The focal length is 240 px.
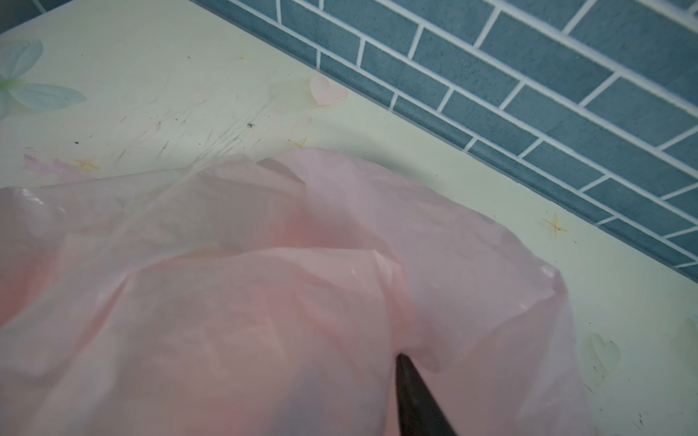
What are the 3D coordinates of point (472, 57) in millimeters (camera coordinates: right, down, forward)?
(133, -180, 277)

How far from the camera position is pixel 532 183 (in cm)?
35.9

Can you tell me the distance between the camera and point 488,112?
1.028ft

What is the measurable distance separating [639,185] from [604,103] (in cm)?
12.3

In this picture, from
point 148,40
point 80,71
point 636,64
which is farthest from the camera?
point 148,40

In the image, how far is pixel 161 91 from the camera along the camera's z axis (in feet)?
0.912

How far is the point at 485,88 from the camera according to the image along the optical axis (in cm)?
29.4

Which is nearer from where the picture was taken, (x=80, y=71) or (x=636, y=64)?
(x=636, y=64)

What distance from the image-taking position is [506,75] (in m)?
0.276

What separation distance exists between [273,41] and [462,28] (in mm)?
272

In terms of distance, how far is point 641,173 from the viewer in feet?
0.951

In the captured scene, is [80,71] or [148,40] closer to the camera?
[80,71]

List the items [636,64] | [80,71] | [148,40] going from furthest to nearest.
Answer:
1. [148,40]
2. [80,71]
3. [636,64]

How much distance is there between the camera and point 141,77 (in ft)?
0.918

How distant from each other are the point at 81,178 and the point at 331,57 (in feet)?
1.026

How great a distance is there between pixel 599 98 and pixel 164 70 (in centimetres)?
48.5

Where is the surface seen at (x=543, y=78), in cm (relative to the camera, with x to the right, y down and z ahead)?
(20.3, -15.0, 26.3)

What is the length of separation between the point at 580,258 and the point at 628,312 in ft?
0.240

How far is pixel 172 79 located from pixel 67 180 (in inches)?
5.78

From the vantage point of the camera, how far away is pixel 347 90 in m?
0.337

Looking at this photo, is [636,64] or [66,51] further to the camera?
[66,51]

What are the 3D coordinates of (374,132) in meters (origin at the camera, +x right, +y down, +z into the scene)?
(0.026, -0.114, 0.316)

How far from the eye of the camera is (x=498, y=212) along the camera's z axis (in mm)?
307
